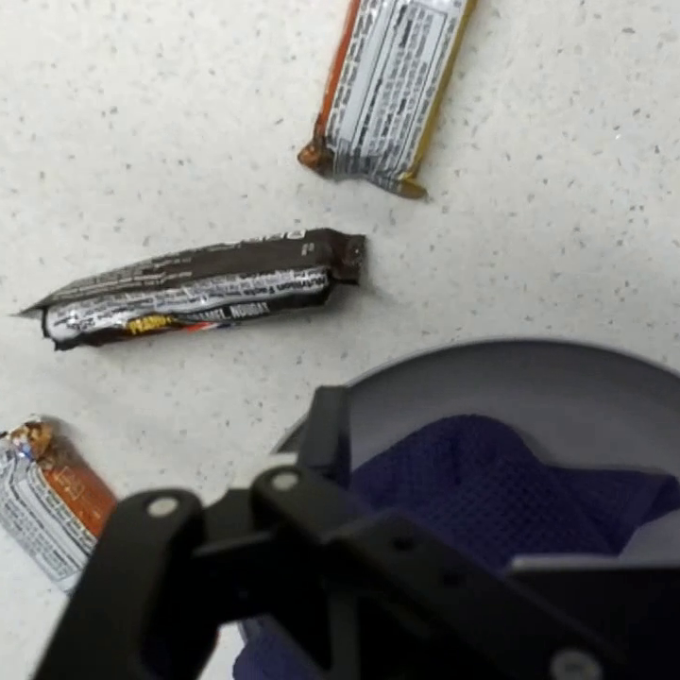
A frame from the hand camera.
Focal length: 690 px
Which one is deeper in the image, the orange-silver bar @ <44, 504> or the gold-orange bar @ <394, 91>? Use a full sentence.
Checking the gold-orange bar @ <394, 91> against the orange-silver bar @ <44, 504>, the farther from the camera turns out to be the orange-silver bar.
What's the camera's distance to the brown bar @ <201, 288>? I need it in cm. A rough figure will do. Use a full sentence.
The estimated depth of the brown bar @ <201, 288> from the camera is 27 centimetres.
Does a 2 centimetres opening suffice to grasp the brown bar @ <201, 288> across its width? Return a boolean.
false
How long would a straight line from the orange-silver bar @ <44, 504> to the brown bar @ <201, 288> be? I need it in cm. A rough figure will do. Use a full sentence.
The direct distance between the orange-silver bar @ <44, 504> and the brown bar @ <201, 288> works out to 13 centimetres.
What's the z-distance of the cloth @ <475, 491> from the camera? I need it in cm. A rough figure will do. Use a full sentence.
From the viewpoint of this photo, the cloth @ <475, 491> is 27 centimetres away.
